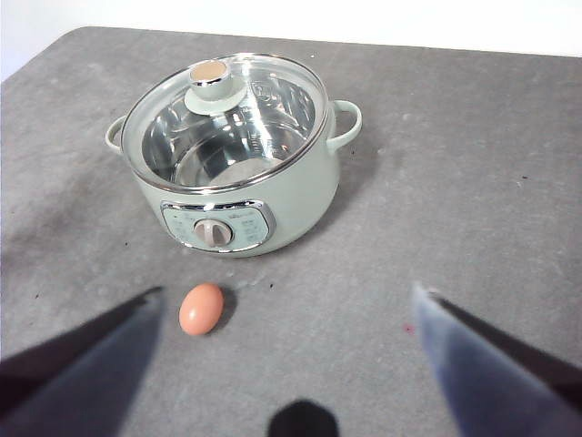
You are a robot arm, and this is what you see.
If this photo were printed and then turned round through a full circle, which side would the egg @ (201, 309) be on, right or left? Answer: left
If you read the photo like a line of English text, does the egg @ (201, 309) come after or before the middle? Answer: before
In an image editor, if I drag the knob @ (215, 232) horizontally until it overlaps the gripper, which direction, left or right, do I drag? Answer: right
